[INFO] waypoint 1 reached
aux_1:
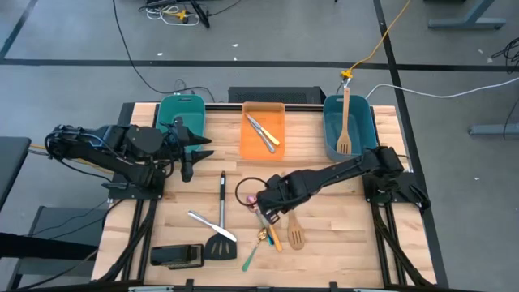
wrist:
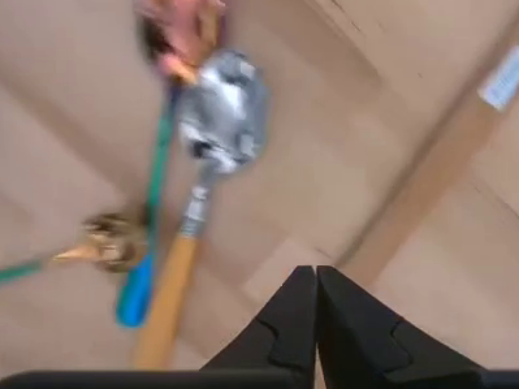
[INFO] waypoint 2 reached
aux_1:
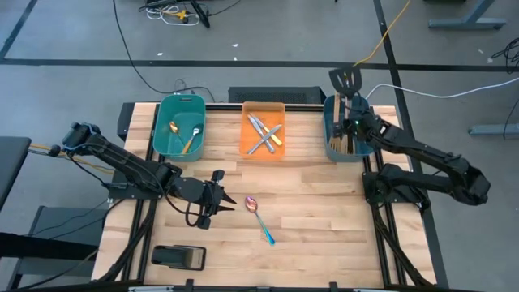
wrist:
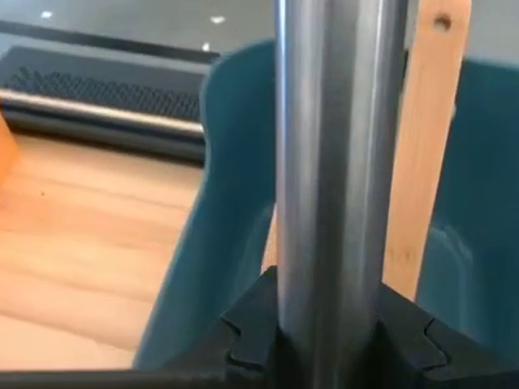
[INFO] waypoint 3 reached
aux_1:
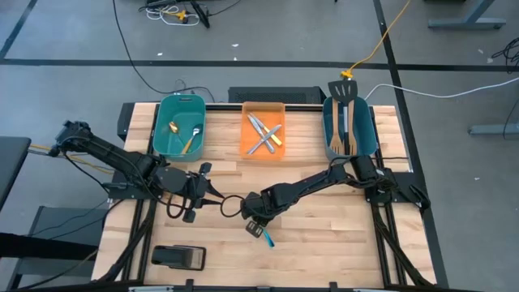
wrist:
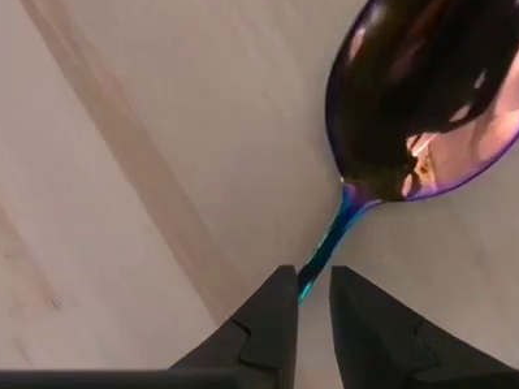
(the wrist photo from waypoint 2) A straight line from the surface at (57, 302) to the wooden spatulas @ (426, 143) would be 23.1 cm long.
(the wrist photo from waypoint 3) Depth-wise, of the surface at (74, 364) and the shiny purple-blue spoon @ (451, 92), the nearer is the shiny purple-blue spoon @ (451, 92).
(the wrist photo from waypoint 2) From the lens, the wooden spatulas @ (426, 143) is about 17.8 cm away.
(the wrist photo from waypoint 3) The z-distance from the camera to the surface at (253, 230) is 11.5 cm.
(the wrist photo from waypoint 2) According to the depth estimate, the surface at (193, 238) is 20.4 cm from the camera.
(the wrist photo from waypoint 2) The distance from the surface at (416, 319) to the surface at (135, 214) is 25.0 cm.
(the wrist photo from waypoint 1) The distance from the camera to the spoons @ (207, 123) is 20.8 cm.
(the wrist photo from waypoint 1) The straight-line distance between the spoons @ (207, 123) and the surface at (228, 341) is 12.7 cm.
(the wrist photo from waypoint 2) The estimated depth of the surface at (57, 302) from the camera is 26.3 cm.
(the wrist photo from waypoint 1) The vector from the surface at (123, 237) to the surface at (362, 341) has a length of 18.2 cm.
